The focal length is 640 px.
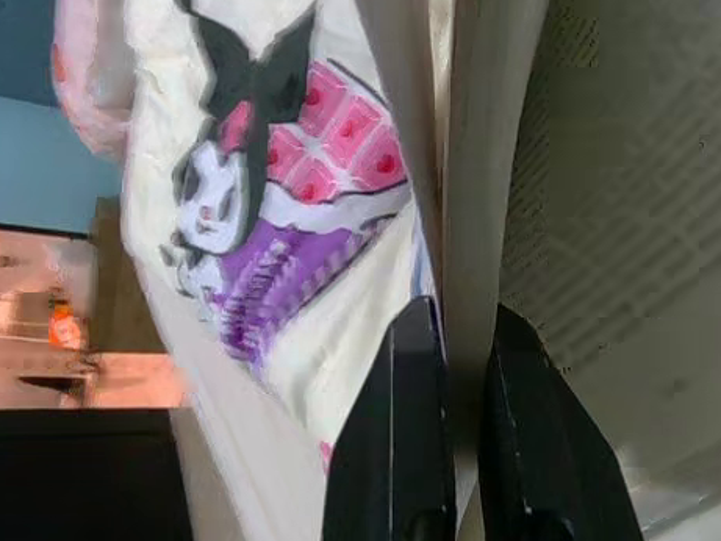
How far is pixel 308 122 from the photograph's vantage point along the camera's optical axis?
0.311 meters

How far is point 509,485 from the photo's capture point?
0.071m

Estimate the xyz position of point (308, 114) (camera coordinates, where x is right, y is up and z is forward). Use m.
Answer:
(-0.025, 0.077, 0.311)

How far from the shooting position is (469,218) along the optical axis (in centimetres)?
7.7

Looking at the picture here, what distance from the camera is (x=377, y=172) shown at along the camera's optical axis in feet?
0.951

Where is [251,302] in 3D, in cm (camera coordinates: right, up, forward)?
(-5.8, -1.6, 34.1)

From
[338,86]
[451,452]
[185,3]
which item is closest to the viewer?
[451,452]

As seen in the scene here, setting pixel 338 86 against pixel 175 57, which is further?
pixel 175 57

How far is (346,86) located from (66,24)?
0.736 m

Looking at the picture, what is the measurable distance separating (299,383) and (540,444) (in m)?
0.253

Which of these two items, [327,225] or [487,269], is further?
[327,225]

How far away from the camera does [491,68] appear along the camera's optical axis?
7.3 centimetres

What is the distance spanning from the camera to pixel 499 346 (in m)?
0.081

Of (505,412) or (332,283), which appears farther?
(332,283)

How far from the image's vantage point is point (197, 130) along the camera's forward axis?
0.401 metres

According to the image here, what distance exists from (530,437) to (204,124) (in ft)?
1.185

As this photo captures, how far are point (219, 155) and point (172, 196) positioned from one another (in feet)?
0.208

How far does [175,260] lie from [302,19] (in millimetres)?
171

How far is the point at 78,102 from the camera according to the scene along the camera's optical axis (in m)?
0.843

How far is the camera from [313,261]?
308mm

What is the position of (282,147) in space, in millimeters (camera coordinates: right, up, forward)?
(-39, 63, 321)

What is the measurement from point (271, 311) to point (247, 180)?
71mm

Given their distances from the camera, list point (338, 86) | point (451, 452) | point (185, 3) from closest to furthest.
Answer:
1. point (451, 452)
2. point (338, 86)
3. point (185, 3)
